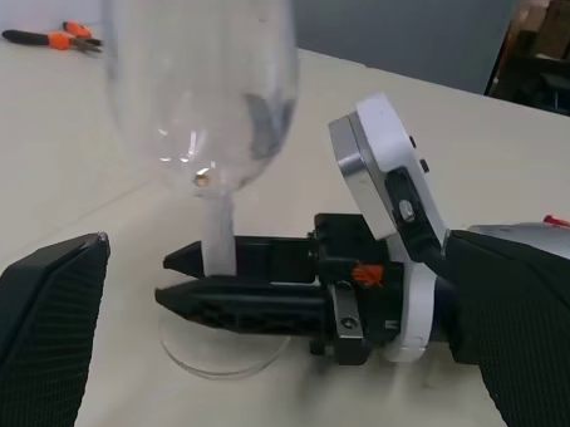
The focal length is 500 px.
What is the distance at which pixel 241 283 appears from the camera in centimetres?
21.8

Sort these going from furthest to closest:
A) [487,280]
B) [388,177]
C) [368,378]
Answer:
[368,378] → [388,177] → [487,280]

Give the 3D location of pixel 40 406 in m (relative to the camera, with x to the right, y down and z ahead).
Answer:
(-0.034, 0.027, 0.066)

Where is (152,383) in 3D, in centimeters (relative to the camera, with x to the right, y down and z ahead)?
(-6.0, 7.7, 21.9)

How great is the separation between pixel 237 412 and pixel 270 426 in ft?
0.050

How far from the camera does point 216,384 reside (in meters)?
0.225

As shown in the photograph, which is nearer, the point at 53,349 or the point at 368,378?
the point at 53,349

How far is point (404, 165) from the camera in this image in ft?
0.558

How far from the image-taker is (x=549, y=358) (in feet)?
0.245

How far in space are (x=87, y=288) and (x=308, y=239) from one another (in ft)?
0.546

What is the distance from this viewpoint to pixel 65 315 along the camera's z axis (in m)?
0.075

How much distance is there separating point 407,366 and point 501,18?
0.738m

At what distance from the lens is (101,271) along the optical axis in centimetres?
9.5

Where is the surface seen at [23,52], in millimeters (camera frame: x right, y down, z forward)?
(-321, -198, 571)

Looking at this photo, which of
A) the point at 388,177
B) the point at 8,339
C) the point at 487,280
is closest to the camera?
the point at 8,339

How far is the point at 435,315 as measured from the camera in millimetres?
205

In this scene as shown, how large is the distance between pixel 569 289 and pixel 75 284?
0.251ft

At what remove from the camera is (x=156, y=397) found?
0.214 m

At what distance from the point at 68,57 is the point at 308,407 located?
0.528 m

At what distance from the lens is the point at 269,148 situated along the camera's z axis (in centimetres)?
18.7

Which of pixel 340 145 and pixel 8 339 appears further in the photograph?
pixel 340 145

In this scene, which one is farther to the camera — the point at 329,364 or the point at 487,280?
the point at 329,364

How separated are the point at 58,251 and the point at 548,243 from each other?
0.206 meters
